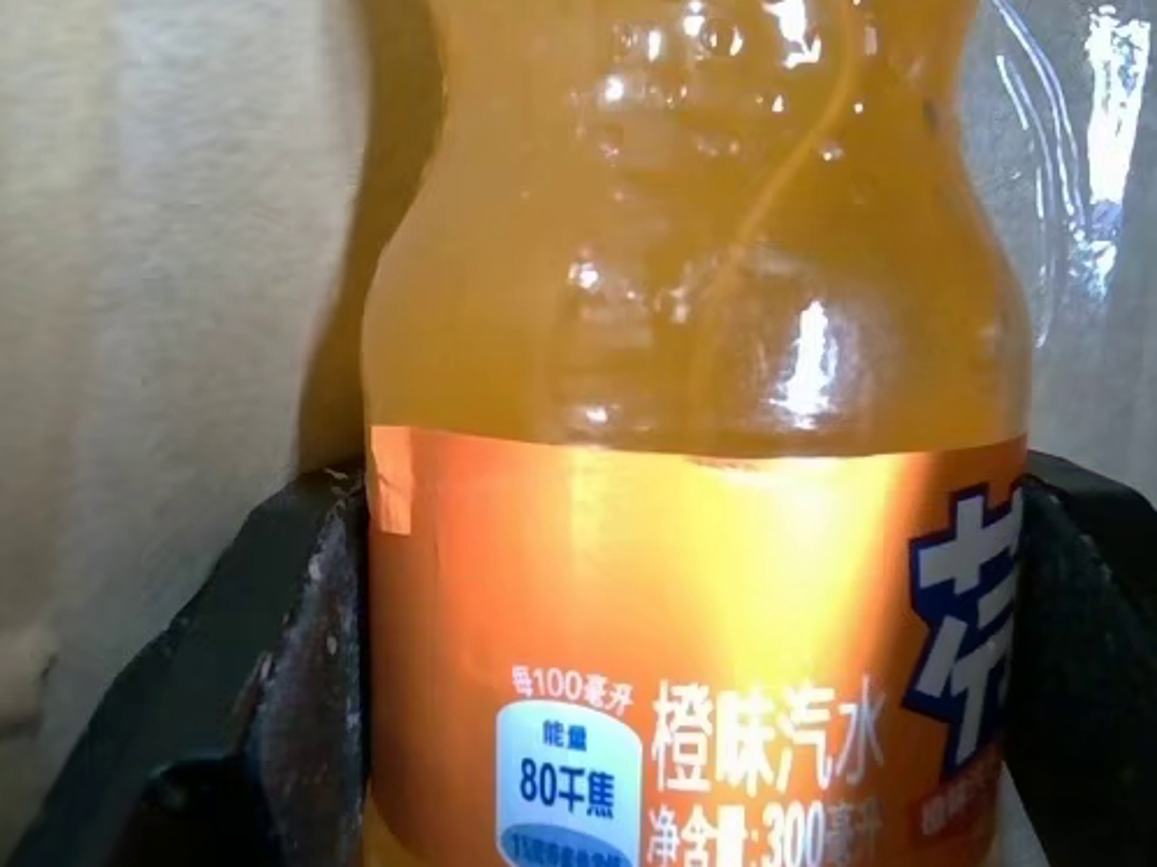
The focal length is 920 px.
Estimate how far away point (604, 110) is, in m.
0.068
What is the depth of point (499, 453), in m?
0.067
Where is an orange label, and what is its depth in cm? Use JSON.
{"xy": [692, 691], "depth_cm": 6.4}
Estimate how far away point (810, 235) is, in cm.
6.6
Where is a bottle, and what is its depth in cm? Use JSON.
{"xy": [696, 325], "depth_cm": 6.5}
